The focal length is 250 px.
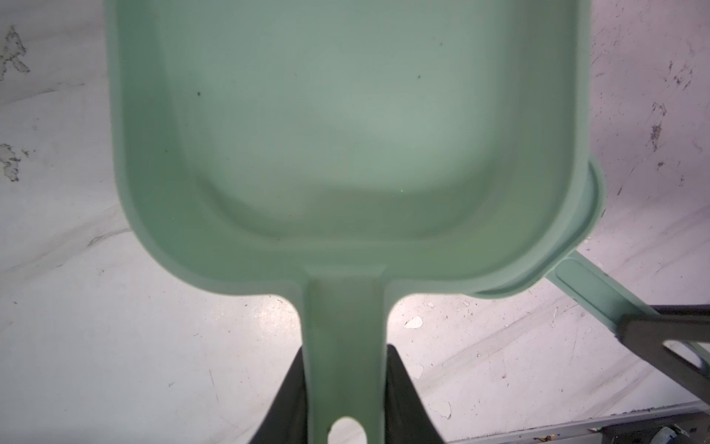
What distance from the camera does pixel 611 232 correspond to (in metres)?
0.28

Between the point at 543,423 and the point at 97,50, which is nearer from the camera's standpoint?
the point at 97,50

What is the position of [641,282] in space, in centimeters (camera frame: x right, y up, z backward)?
(35.5, -7.2, -30.2)

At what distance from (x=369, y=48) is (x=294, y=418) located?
11.1 centimetres

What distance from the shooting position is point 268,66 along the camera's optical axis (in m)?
0.09

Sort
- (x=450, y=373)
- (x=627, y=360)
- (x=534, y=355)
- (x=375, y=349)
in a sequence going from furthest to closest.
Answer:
(x=627, y=360)
(x=534, y=355)
(x=450, y=373)
(x=375, y=349)

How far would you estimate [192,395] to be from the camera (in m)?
0.20

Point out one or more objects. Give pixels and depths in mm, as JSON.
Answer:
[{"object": "mint-green dustpan", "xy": [346, 134], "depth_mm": 96}]

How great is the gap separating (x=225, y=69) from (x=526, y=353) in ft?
1.17

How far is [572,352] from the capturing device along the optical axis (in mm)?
289

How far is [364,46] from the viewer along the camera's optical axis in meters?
0.09

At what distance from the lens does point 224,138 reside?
0.10 metres

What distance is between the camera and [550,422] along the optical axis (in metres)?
0.29

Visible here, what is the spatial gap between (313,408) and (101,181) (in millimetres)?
205

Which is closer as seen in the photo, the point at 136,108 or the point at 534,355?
the point at 136,108

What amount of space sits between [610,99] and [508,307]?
231 millimetres

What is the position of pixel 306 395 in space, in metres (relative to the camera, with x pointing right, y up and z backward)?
(-0.013, -0.050, -0.075)

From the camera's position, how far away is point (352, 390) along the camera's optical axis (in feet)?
0.24
